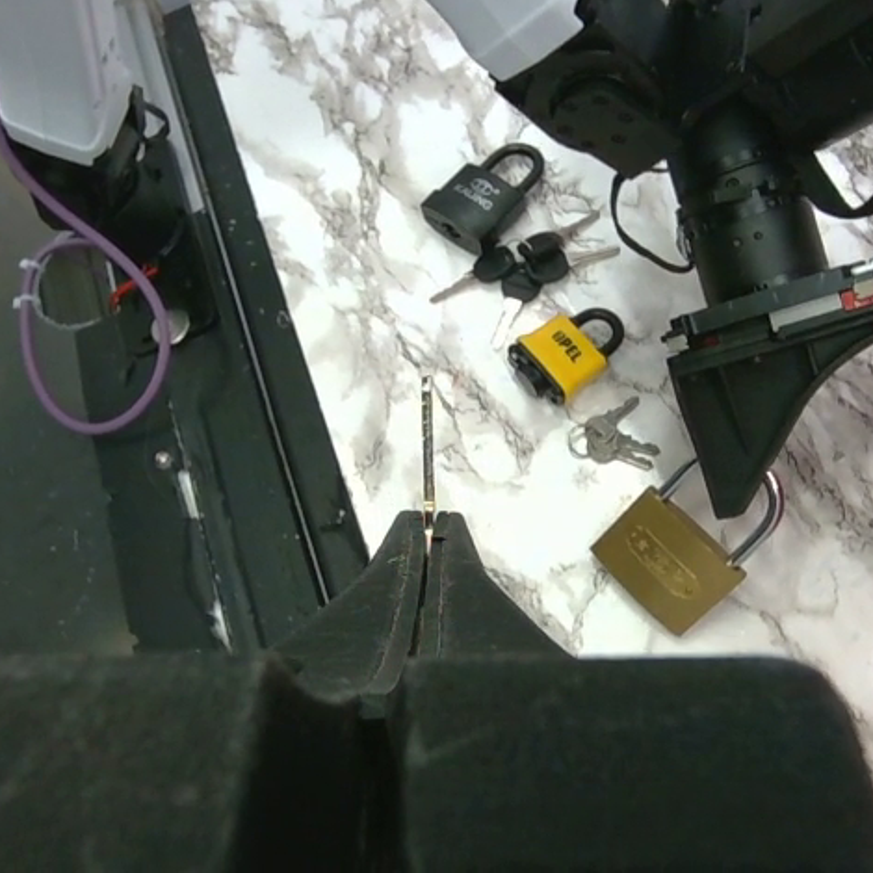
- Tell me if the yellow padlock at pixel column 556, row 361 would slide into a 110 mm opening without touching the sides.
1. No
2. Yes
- 2.
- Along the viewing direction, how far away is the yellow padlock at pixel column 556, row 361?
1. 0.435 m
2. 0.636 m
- 1.
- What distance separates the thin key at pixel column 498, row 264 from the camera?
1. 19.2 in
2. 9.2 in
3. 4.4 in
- 1.
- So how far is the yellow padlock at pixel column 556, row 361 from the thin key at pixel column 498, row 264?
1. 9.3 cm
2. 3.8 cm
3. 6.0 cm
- 1.
